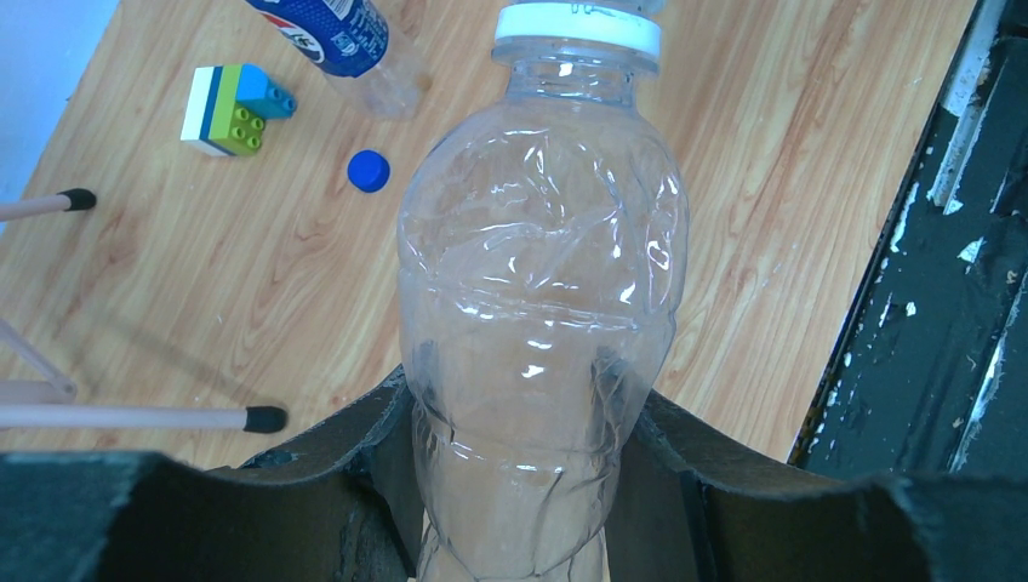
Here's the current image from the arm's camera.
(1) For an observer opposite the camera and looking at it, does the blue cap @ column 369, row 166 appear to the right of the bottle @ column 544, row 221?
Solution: yes
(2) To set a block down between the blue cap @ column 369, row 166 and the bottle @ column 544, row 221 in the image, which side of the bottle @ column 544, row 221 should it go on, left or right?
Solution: left
